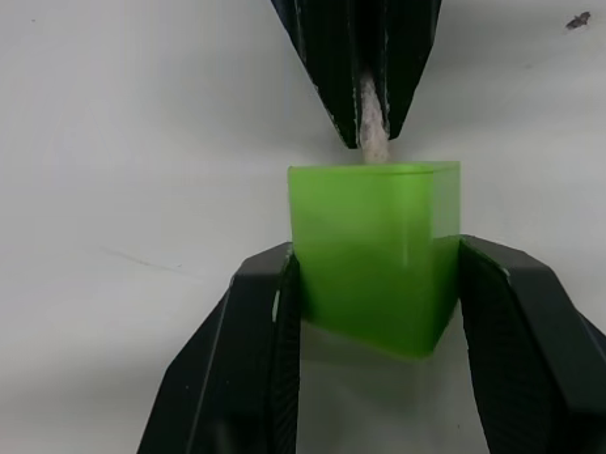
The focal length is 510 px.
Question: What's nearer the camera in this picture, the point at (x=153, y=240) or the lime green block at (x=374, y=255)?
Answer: That would be the lime green block at (x=374, y=255).

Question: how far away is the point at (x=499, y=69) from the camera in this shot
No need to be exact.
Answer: It's roughly 11 cm from the lens.

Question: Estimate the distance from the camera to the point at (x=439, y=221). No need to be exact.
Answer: 8 cm, roughly.

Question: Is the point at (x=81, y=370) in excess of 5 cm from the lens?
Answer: Yes.

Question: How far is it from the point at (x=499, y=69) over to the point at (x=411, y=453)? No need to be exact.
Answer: 8 cm or so.

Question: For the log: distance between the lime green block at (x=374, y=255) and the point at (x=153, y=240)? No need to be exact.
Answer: Around 5 cm, point to point.

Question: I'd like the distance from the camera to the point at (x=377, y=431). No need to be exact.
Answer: 9 cm or so.

